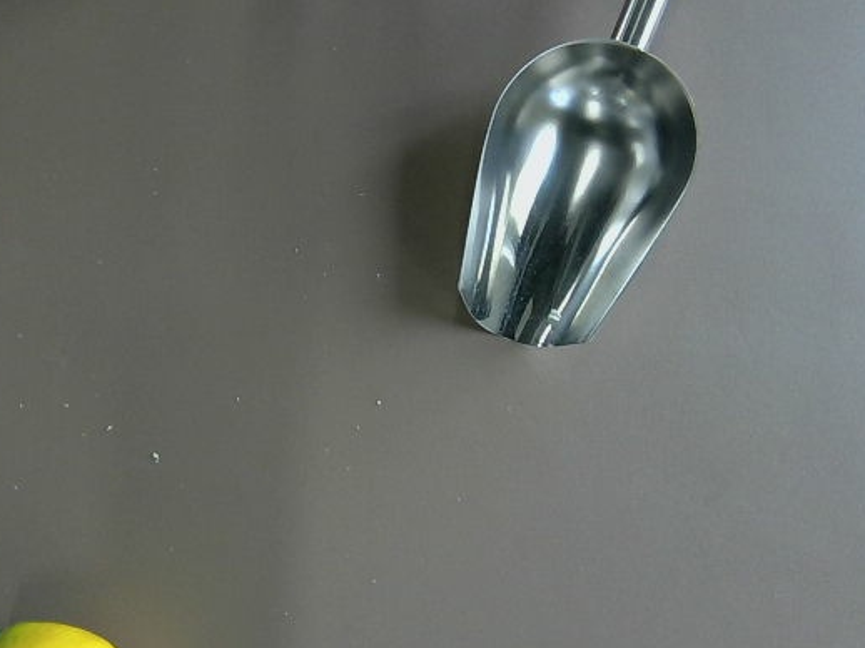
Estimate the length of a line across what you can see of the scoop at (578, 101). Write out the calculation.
Actual size ≈ 8.9 cm
Edge pixels: (508, 86), (694, 126)
Size in pixels = √((694 - 508)² + (126 - 86)²) = 190 px
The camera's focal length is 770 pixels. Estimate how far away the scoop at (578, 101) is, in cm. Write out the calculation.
Distance from the camera = focal length · actual size / size in pixels = 770 · 8.9 / 190 = 36.1 cm
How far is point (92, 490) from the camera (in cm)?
38.2
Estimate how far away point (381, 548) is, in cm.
38.4
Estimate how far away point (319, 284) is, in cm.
39.4
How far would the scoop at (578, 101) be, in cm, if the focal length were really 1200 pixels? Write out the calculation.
Distance from the camera = focal length · actual size / size in pixels = 1200 · 8.9 / 190 = 56.2 cm
